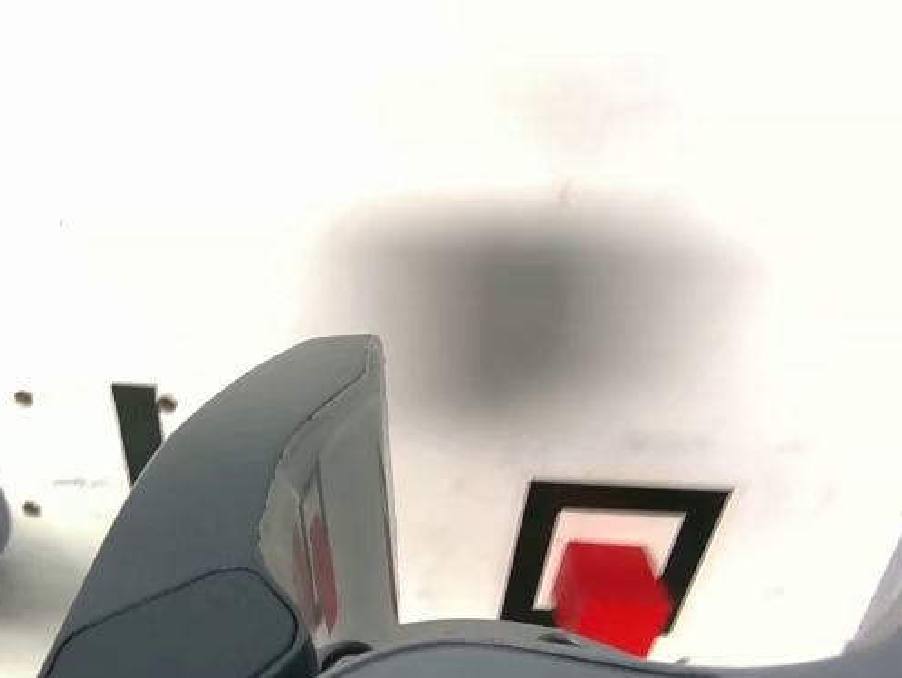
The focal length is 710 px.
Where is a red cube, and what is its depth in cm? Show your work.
Pixel: (614, 604)
Opposite edges: (559, 574), (670, 611)
Apparent size = √((670 − 559)² + (611 − 574)²) = 117 px
Real size ≈ 5.4 cm
Depth = focal length × real size ÷ apparent size = 710 × 5.4 ÷ 117 = 32.8 cm
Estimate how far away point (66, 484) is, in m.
0.34
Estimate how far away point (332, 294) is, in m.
0.28
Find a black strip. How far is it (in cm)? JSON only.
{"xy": [134, 401], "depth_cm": 31.2}
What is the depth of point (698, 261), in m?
0.27
